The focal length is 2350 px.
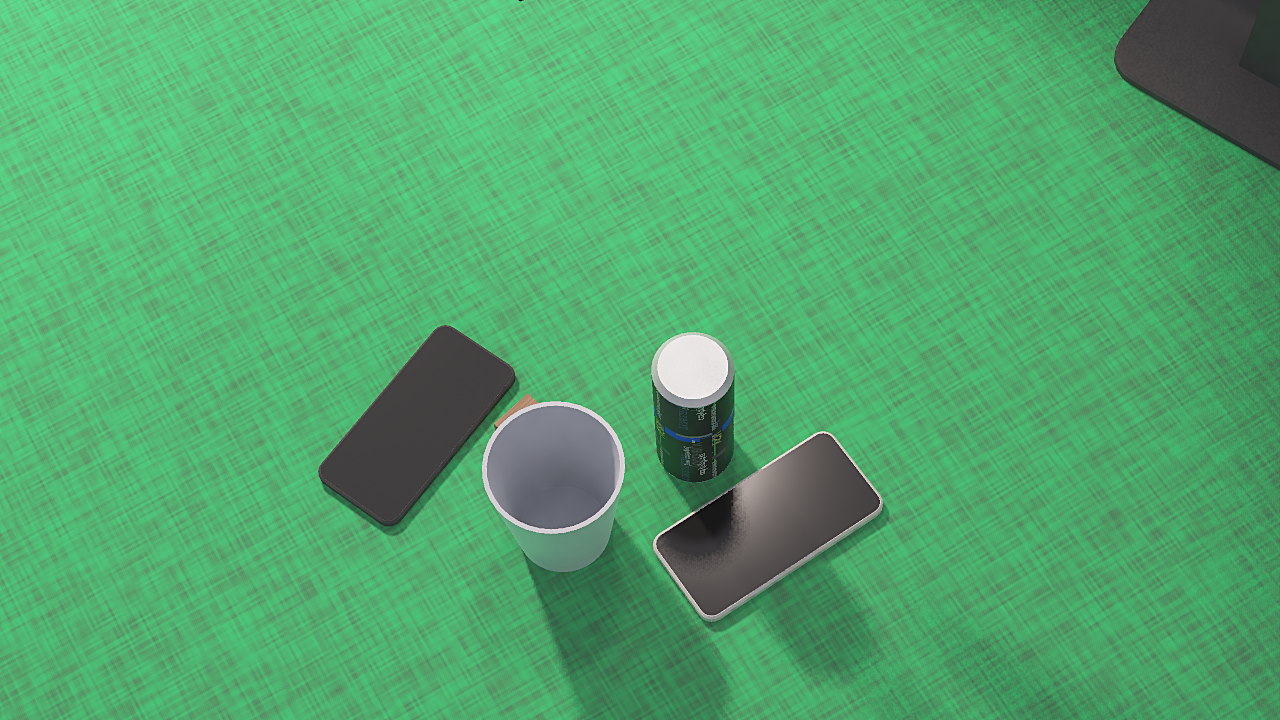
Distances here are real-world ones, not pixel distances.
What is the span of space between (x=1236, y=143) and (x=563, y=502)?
0.554 metres

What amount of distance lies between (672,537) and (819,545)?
9.9 centimetres

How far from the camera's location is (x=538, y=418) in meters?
1.524

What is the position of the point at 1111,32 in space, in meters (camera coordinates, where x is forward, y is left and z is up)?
(1.747, -0.350, 0.243)

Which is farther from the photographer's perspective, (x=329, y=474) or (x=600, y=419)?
(x=329, y=474)

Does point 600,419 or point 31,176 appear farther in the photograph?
point 31,176

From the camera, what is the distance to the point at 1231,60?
5.647 ft

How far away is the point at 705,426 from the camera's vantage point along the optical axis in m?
1.516

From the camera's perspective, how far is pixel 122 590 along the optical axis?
1585 millimetres

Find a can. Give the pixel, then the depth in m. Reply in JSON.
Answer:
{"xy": [693, 406], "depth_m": 1.486}

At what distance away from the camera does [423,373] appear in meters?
1.637

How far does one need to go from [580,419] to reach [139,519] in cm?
32.3

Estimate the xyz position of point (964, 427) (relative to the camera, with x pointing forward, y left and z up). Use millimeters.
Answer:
(1615, -223, -46)

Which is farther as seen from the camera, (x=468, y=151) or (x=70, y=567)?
(x=468, y=151)

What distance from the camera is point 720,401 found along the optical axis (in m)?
1.493

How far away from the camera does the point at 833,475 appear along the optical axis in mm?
1594

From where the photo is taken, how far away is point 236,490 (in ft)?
5.293

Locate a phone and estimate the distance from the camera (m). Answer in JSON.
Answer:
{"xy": [416, 425], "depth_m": 1.620}

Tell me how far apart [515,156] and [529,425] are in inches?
10.67
